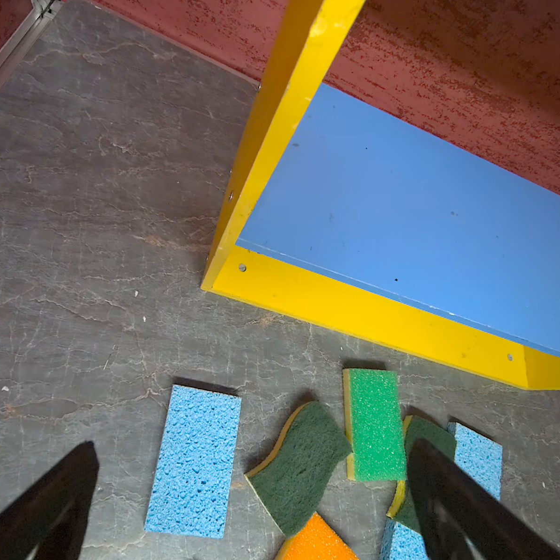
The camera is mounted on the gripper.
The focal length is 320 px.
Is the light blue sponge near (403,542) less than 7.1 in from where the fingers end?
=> No.
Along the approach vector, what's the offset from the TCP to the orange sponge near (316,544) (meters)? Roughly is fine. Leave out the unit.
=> 0.11
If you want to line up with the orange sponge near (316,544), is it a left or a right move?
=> right
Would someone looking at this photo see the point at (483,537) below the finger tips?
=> Yes.
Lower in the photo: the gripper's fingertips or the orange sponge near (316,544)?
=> The orange sponge near (316,544).
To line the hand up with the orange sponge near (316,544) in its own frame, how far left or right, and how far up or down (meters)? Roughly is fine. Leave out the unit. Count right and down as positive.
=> 0.07, 0.28
